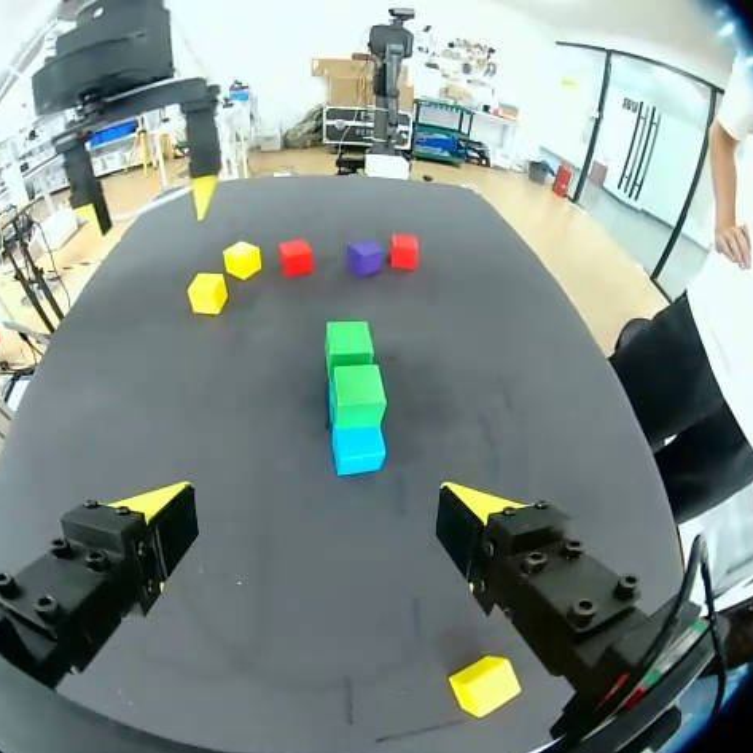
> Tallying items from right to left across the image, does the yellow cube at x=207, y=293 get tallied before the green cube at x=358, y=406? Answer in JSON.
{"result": "no"}
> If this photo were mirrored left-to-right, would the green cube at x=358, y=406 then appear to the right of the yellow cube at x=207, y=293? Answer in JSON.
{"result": "no"}
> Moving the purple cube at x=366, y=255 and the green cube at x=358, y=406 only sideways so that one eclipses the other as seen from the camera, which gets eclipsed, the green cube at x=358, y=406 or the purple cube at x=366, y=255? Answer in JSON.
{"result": "the purple cube"}
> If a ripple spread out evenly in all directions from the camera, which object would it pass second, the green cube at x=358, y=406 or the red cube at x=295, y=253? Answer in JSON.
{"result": "the red cube"}
